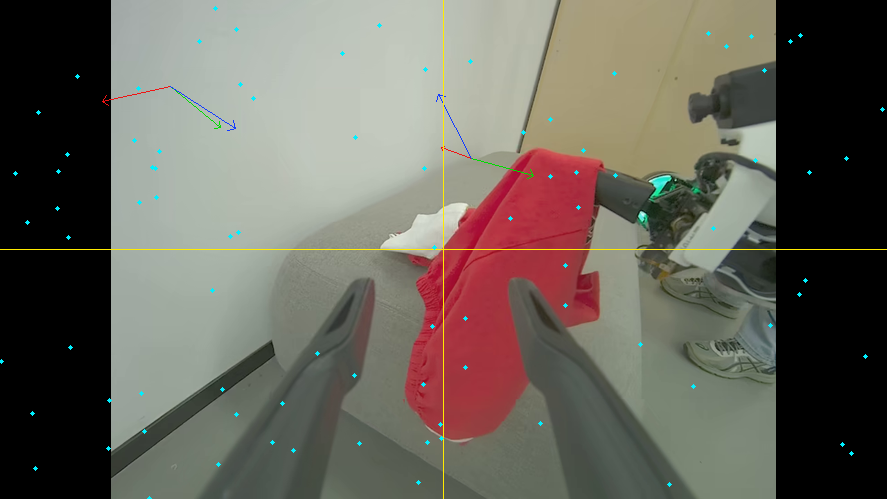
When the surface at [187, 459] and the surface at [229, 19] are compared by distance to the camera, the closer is the surface at [229, 19].
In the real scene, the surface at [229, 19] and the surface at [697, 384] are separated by 1.23 metres, point to point.
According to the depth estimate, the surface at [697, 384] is 0.86 metres from the camera.
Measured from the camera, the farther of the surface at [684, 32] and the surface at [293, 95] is the surface at [684, 32].
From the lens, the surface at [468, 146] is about 1.24 metres away.
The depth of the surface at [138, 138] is 0.38 metres.
